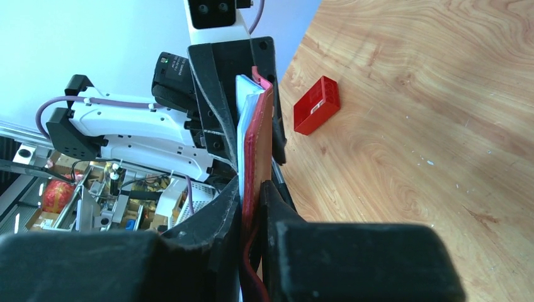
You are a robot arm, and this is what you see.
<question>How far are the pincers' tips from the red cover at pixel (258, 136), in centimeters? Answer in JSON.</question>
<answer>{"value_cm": 4.1}</answer>
